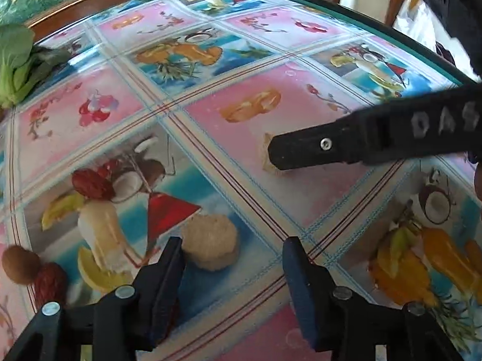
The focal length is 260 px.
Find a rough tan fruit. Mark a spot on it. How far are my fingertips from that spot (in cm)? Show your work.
Where the fingertips would meet: pixel (232, 246), depth: about 13.1 cm
Rough tan fruit: pixel (210, 244), depth: about 11.4 cm
Forward = object depth - fingertip depth = 11.4 - 13.1 = -1.7 cm
Right of the fingertips: about -1.0 cm
Down from the fingertips: about -0.5 cm
Straight-line distance = sqrt(forward^2 + right^2 + down^2) = sqrt((-1.7)^2 + (-1.0)^2 + (-0.5)^2) = 2.0 cm
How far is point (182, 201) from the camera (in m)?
0.14
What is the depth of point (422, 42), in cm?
65.9
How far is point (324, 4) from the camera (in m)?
0.35
